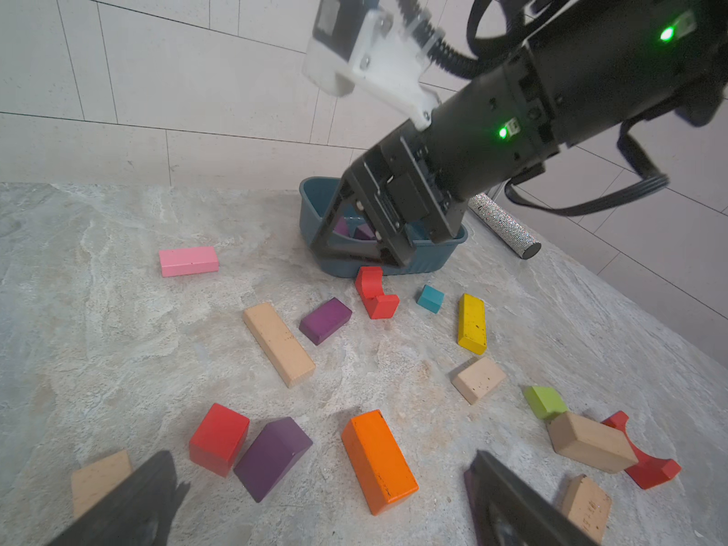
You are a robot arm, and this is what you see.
> I want to know how far the orange block @ (x=376, y=460) is from the camera. Report lengths in metres.
Maybe 0.224 m.
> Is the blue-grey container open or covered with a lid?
It is open at the top.
> Can you tell how far the green block @ (x=544, y=402) is from the camera? Report lengths in metres.
Somewhere near 0.338 m.
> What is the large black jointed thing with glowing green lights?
It is a robot arm with a gripper.
> Distance of the yellow block @ (x=472, y=323) from the lens? Report lengths in metres.
Looks like 0.397 m.
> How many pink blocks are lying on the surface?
There is one pink block.
> Where along the depth axis is point (x=495, y=500), counting from the camera? Report lengths in metres.
Its depth is about 0.083 m.
